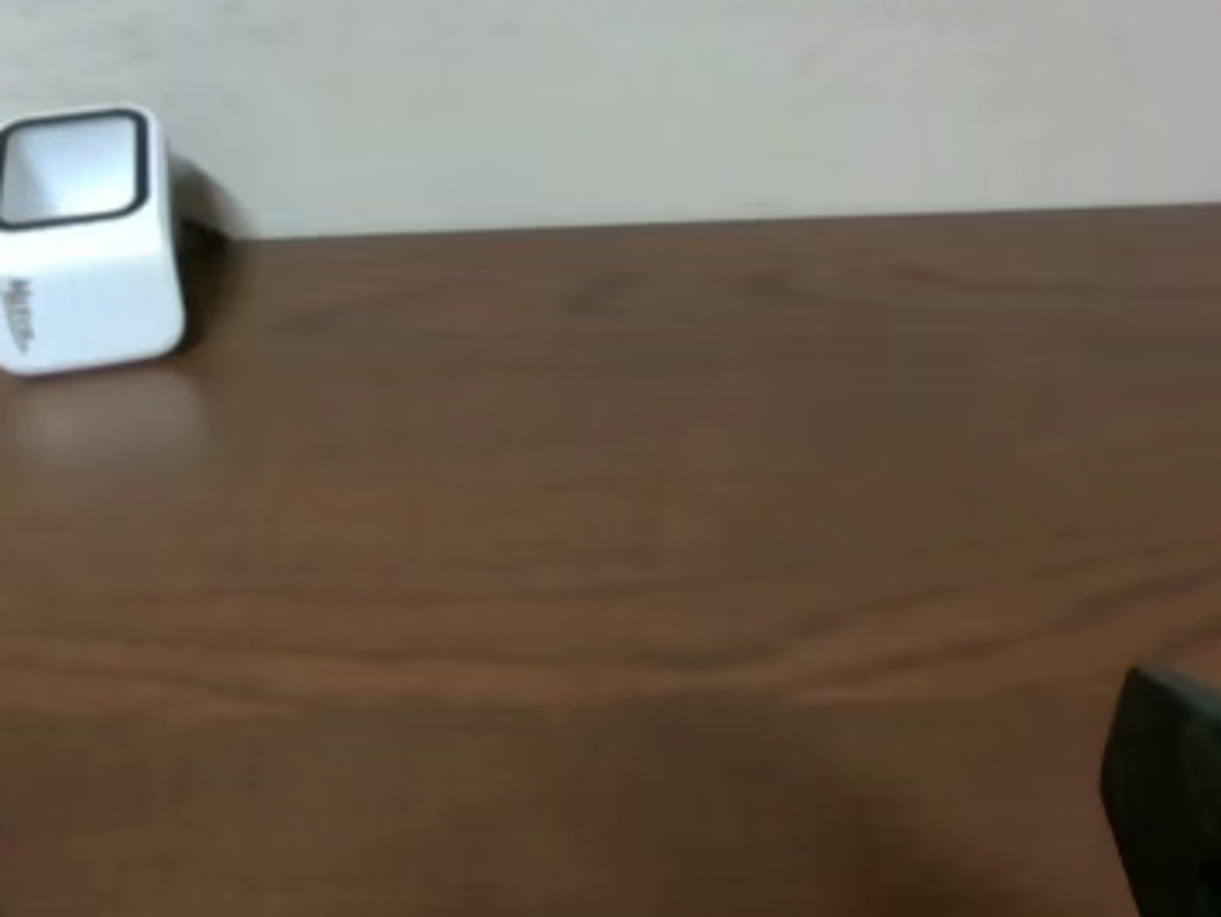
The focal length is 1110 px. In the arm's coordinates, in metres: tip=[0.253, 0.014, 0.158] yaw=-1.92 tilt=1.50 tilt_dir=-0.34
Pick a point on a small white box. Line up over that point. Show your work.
Small white box: at (70, 230)
Going straight down, the gripper lands: below the image
Error right in the image ≈ -0.204 m
Error up in the image ≈ 0.374 m
Image right, in the arm's axes = (cos(yaw), sin(yaw)) = (cos(-1.92), sin(-1.92)) = (-0.342, -0.940)
Image up, in the arm's axes = (-sin(yaw), cos(yaw)) = (0.940, -0.342)
Move = error right · image right + error up · image up = -0.204 · (-0.342, -0.940) + 0.374 · (0.940, -0.342) = (0.421, 0.064) m
New position = tip + move = (0.253, 0.014) + (0.421, 0.064) = (0.674, 0.078) m
Distance to move = √(0.421² + 0.064²) = 0.426 m
Lined up to begin with (within 0.02 m)? 0.426 ≥ 0.02, so no
